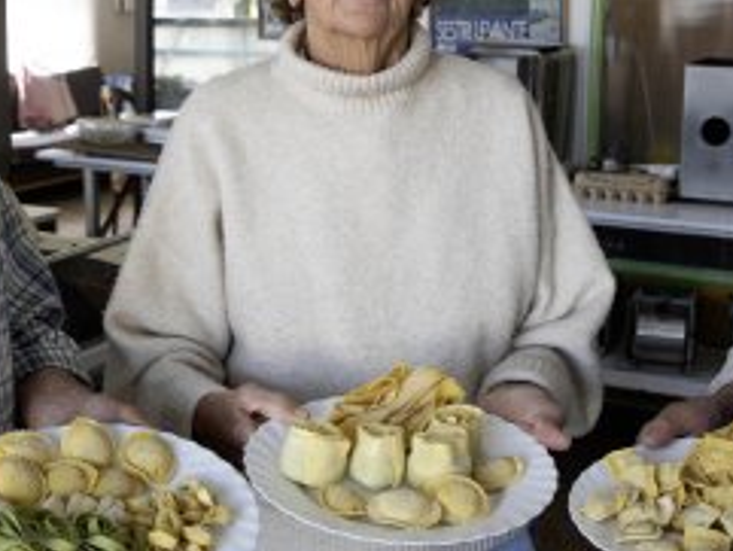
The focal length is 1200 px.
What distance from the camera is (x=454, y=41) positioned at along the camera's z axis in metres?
4.56

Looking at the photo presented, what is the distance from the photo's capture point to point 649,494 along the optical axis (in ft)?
4.42

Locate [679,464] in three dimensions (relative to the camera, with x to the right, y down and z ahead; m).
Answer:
(0.36, 0.21, 1.39)

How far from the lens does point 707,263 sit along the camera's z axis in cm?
433

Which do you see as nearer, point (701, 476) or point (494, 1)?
point (701, 476)

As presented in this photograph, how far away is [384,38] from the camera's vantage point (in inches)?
60.7

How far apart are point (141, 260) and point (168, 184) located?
0.11m

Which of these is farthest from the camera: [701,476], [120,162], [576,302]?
[120,162]

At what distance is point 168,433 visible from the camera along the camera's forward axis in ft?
4.63

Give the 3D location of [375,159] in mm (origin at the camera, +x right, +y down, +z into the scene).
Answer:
(12, -148, 1526)

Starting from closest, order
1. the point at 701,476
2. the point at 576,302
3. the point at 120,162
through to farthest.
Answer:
the point at 701,476 → the point at 576,302 → the point at 120,162

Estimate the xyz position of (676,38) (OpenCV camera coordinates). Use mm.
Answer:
(1119, -858, 4312)

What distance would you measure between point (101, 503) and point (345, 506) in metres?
0.26

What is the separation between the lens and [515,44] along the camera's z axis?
435cm

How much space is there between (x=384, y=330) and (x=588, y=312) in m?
0.29

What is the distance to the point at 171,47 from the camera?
5.47 m

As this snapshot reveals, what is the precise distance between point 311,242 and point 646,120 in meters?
3.17

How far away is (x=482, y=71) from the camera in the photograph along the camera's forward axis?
1636 millimetres

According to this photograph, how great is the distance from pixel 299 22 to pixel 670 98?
3.01m

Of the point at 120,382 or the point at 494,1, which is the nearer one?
the point at 120,382

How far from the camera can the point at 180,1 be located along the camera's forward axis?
216 inches

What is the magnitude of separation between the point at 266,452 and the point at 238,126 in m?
0.43
